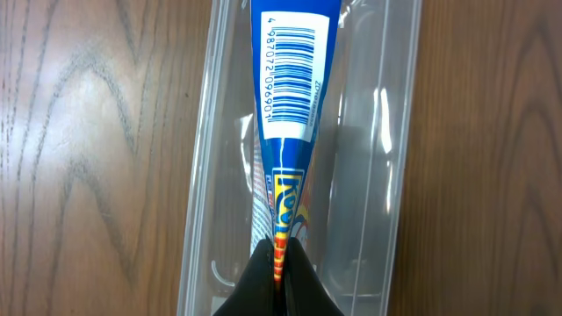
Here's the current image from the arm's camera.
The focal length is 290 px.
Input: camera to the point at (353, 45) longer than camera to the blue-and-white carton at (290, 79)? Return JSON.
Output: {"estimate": true}
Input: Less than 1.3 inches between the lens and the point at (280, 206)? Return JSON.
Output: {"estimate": false}
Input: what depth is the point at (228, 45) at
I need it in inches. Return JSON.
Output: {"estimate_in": 10.3}
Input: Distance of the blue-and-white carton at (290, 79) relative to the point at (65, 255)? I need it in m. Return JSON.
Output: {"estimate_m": 0.268}
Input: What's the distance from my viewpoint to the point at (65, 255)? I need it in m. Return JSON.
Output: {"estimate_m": 0.241}
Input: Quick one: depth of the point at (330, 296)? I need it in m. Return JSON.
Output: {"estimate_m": 0.284}
